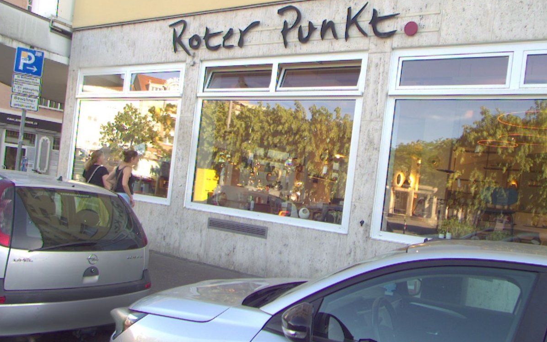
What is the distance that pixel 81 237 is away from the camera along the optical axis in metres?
3.65

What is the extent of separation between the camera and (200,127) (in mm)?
8291

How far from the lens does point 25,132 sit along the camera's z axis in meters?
25.8

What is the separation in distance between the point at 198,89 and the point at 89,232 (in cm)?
503

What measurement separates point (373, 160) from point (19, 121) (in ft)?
80.5

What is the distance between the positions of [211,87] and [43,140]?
21.2 metres

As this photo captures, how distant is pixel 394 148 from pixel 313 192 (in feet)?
18.9

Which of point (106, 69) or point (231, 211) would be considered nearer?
point (231, 211)

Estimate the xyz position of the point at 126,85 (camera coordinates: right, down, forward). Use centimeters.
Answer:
(-300, -167, 951)

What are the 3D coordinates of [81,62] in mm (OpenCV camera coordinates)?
(-4225, -2278, 10333)

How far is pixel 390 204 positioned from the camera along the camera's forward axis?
664 cm

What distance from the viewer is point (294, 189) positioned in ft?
72.8

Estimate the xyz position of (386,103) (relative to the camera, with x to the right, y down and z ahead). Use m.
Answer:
(1.61, -0.92, 6.42)

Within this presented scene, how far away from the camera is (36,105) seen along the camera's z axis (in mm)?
7833

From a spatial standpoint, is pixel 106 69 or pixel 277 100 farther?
pixel 106 69

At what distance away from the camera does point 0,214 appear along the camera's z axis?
339 centimetres

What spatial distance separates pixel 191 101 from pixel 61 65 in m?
4.12

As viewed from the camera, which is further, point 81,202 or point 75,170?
point 75,170

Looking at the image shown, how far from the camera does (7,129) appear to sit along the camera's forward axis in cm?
2526

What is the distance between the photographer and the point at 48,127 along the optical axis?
26.3 meters

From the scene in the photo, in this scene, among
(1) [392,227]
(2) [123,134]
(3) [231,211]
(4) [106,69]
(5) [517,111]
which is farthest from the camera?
(2) [123,134]

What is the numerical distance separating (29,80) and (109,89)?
1866 millimetres

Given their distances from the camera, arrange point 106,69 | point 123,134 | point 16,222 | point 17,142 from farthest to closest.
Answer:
point 17,142, point 123,134, point 106,69, point 16,222
